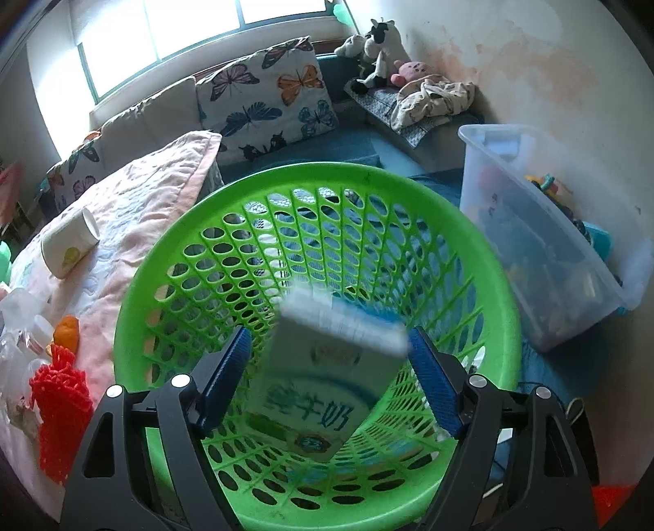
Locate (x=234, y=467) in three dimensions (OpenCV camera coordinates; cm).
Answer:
(-6.5, 14.0, 12.1)

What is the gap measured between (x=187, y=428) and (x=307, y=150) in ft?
3.290

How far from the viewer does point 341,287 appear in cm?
32.0

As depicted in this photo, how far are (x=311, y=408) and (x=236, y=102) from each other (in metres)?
1.110

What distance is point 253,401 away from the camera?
11.5cm

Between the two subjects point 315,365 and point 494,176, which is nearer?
point 315,365

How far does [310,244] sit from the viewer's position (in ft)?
0.922

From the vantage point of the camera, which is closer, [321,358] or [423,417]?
[321,358]

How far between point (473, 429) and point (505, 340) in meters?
0.088

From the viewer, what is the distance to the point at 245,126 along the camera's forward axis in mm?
903

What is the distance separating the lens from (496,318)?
0.411 feet

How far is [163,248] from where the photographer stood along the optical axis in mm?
174

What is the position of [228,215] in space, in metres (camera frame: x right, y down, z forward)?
(-0.094, -0.045, 0.218)

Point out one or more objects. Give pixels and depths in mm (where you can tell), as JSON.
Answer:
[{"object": "green basket", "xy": [482, 286], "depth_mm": 143}, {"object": "blurred pale milk carton", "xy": [323, 379], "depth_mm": 106}, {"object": "white paper cup", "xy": [68, 245]}]

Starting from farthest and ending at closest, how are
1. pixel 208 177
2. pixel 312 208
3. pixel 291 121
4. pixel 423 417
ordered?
1. pixel 291 121
2. pixel 208 177
3. pixel 312 208
4. pixel 423 417

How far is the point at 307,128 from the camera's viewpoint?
97.9cm

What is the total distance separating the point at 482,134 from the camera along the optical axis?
0.397 m

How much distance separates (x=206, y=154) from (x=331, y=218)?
0.842ft
